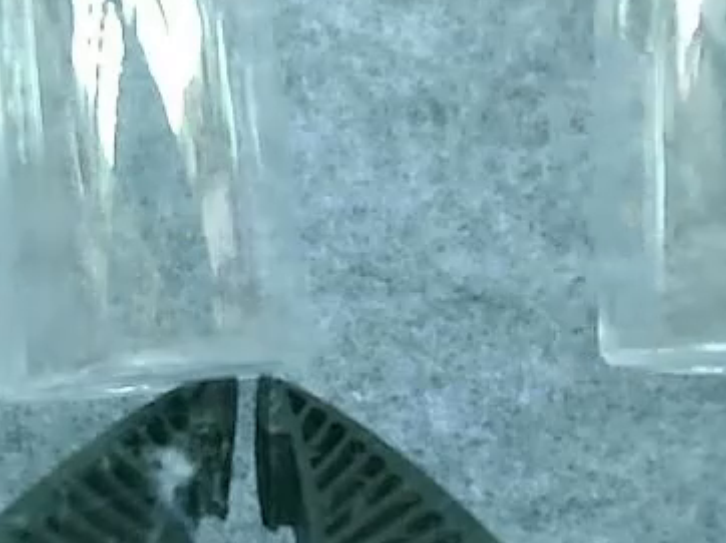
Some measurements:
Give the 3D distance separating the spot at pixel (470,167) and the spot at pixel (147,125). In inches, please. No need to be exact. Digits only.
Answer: 2
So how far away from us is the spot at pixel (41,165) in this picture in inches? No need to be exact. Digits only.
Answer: 6
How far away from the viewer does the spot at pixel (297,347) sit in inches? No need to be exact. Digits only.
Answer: 5
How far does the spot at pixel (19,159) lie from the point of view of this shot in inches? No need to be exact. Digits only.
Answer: 6
